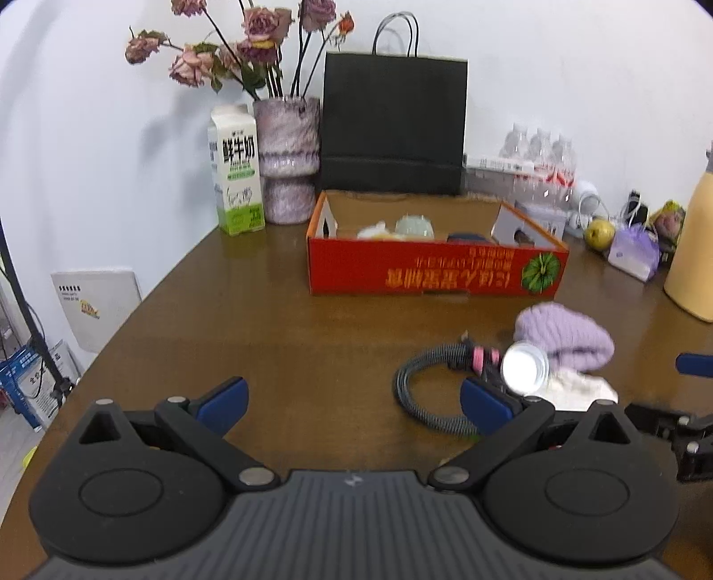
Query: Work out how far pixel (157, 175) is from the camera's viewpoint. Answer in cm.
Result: 66.6 cm.
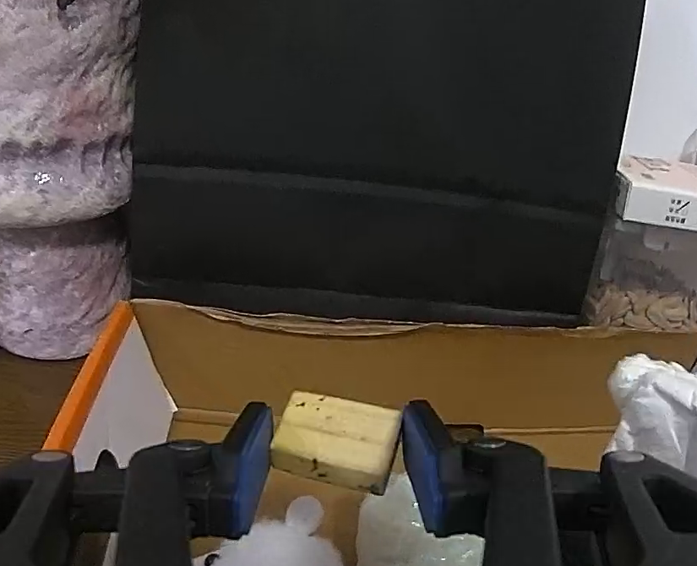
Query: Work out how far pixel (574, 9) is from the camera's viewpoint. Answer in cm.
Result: 27.7 cm.
